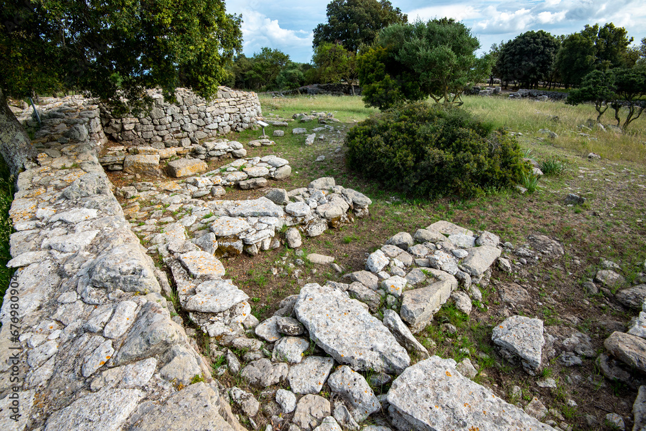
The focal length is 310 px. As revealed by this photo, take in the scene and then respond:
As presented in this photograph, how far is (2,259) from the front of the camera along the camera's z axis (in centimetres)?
440

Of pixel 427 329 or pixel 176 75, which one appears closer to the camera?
pixel 427 329

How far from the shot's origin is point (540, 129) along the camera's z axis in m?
14.3

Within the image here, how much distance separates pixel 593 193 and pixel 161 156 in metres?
12.4

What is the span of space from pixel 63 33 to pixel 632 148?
57.9 ft

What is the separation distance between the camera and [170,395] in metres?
2.64

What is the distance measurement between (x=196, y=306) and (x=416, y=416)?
2.91 metres

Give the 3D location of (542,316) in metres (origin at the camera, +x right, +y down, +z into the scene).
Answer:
(3.41, 1.57, 4.75)

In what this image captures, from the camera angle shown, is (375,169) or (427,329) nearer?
(427,329)

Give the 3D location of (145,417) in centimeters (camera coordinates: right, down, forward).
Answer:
(-142, 161, 245)

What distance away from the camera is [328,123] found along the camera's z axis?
14.9 metres

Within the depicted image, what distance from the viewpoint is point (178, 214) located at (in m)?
6.71

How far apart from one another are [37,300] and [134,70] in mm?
5743

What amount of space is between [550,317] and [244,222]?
543cm

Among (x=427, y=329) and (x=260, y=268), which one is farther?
(x=260, y=268)

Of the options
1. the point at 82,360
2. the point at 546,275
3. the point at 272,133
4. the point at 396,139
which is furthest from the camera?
the point at 272,133

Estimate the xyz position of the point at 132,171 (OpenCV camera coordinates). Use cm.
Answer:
(-538, -123, 865)

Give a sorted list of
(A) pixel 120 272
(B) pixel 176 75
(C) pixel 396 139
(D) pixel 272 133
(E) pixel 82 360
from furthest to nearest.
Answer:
(D) pixel 272 133, (C) pixel 396 139, (B) pixel 176 75, (A) pixel 120 272, (E) pixel 82 360

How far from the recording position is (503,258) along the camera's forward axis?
5828mm

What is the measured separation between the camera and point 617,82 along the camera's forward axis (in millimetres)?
14984

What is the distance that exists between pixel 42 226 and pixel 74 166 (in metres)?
2.90

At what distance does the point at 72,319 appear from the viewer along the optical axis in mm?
3326

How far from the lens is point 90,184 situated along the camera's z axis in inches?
244
